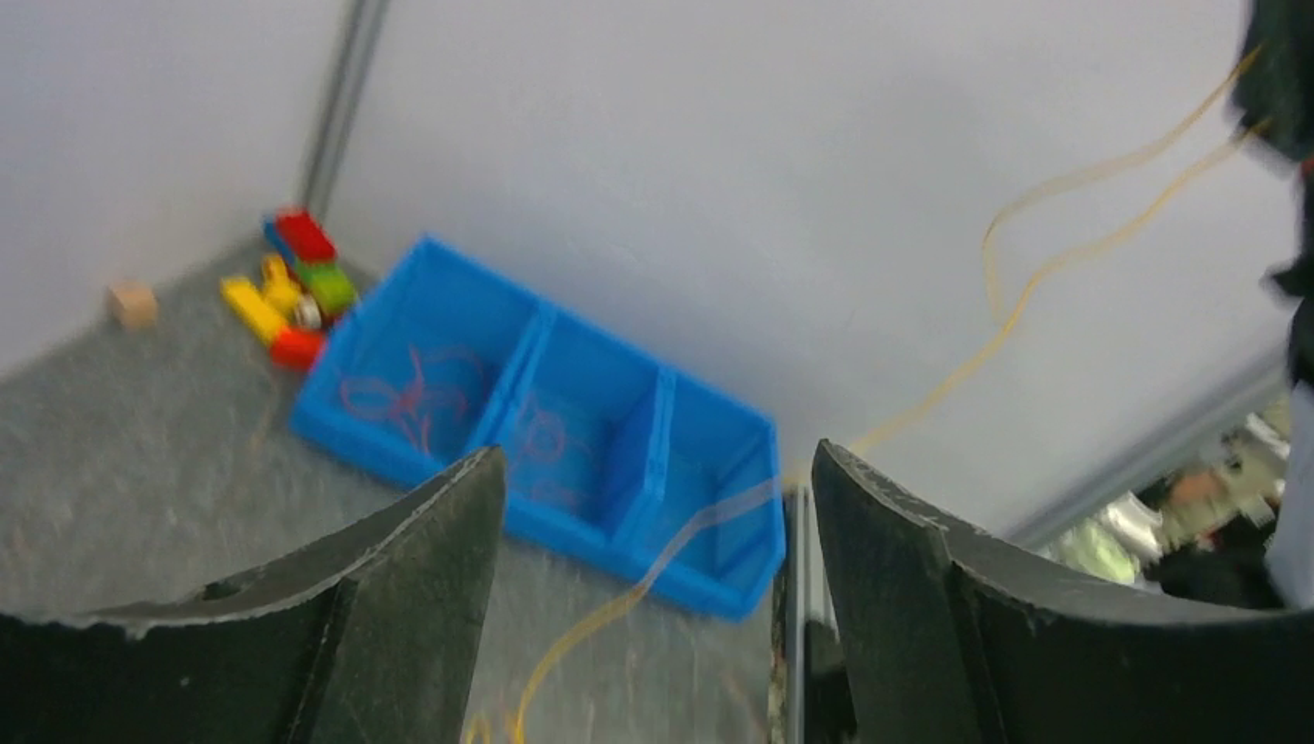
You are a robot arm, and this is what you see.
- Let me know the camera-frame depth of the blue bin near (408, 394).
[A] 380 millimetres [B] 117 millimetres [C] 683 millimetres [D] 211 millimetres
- C
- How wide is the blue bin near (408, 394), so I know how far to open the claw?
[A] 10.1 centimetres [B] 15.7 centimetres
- B
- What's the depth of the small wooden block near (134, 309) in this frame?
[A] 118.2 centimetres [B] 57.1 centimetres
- B
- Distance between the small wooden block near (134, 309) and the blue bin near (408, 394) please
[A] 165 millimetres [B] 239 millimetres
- B
